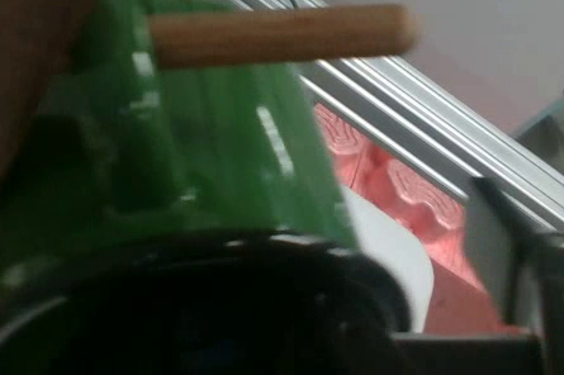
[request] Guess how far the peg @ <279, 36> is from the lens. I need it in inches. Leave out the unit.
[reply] 5.0
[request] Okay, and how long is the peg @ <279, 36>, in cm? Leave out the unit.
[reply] 4.4
